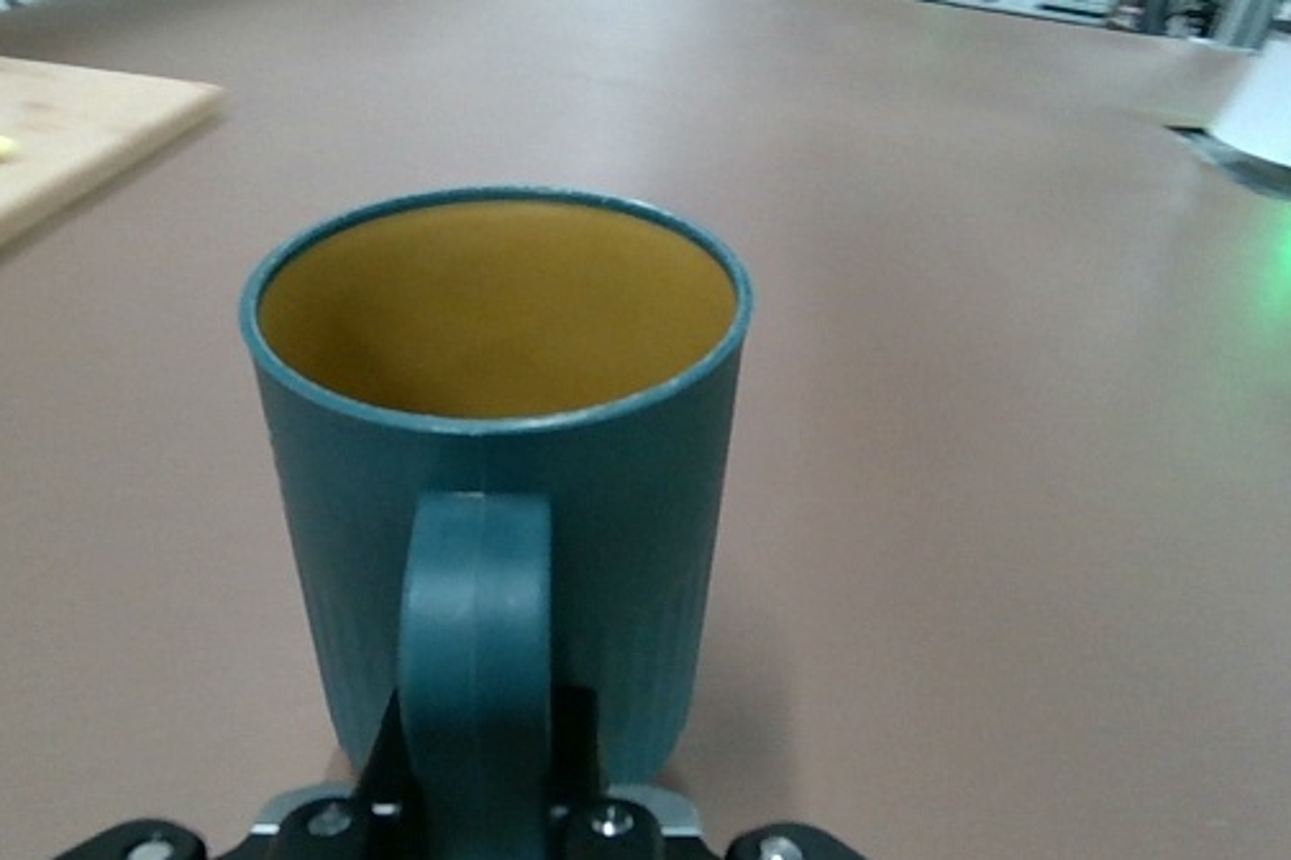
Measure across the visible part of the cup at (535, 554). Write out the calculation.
Actual size ~ 6.5 cm
Edge pixels: (305, 607), (715, 514)
Size in pixels = sqrt((715 - 305)**2 + (607 - 514)**2) = 420 px
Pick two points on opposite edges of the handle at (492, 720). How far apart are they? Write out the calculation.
Actual size ~ 1.6 cm
Edge pixels: (403, 720), (549, 720)
Size in pixels = 549 - 403 = 146 px
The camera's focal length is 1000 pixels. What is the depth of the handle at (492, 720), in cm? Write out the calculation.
Distance = focal length * actual size / size in pixels = 1000 * 1.6 / 146 = 11.0 cm
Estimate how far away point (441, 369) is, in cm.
18.3
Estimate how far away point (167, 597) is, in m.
0.240
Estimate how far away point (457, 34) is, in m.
0.820
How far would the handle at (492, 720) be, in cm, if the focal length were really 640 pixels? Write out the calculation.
Distance = focal length * actual size / size in pixels = 640 * 1.6 / 146 = 7.0 cm
